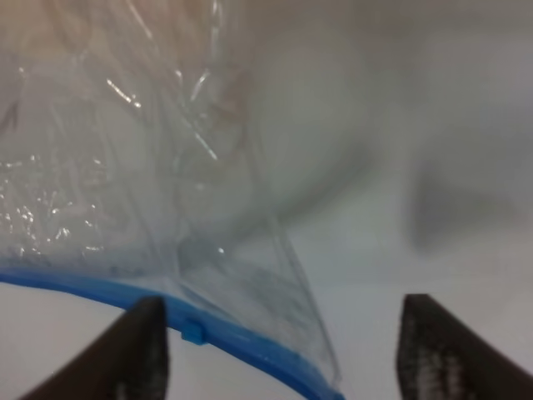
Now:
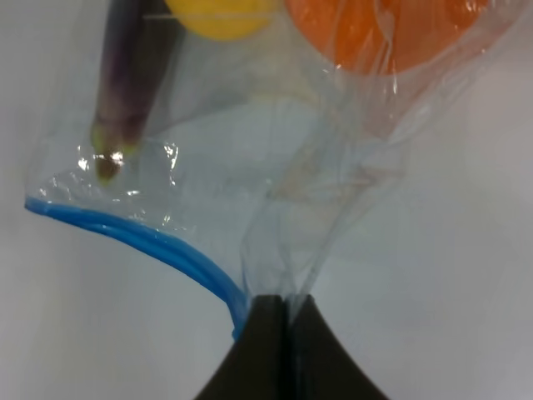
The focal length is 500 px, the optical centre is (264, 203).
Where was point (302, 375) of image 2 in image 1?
on the gripper
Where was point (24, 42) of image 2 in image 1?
out of view
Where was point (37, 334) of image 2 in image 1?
out of view
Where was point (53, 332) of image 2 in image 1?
out of view
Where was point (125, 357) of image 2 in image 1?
out of view
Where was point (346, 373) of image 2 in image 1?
on the gripper
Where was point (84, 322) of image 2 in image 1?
out of view
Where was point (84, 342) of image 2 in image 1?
out of view
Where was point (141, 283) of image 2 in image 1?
out of view
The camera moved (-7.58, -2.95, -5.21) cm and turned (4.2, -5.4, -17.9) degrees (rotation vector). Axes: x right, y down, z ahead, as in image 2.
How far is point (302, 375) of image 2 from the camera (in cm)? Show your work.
In image 1: it moves with the camera, so can't triangulate
Depth by eye ≈ 8.4 cm
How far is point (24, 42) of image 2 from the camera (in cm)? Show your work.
In image 1: out of view, so can't triangulate
Depth by eye ≈ 42.7 cm
